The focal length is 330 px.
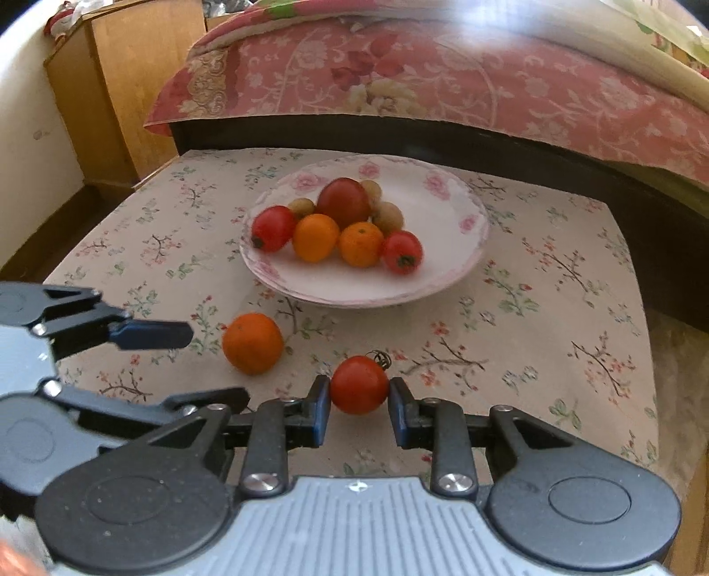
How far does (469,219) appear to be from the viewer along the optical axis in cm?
23.2

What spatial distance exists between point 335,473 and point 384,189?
23.5 cm

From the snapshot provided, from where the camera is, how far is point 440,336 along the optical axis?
0.199 m

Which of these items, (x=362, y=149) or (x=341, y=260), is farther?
(x=362, y=149)

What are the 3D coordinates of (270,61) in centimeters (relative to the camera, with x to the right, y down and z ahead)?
(-10.7, -30.2, 31.1)

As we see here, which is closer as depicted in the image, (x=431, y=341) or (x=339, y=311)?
(x=431, y=341)

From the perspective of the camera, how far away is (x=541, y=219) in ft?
0.860

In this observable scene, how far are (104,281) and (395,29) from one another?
0.389 m

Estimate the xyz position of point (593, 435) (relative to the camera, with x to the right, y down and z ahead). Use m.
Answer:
(0.135, 0.073, 0.144)

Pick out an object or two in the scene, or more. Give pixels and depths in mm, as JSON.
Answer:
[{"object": "table", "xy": [554, 310], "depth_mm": 201}, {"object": "tomato", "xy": [359, 384], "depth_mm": 134}]

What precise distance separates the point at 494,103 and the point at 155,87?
822 millimetres

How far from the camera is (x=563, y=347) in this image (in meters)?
0.183

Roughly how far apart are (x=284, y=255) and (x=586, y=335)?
0.731 ft

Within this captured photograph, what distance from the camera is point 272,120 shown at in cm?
35.5

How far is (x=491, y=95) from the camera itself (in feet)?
0.816

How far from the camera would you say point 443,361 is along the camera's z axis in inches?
7.42

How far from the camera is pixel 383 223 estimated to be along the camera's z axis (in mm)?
233
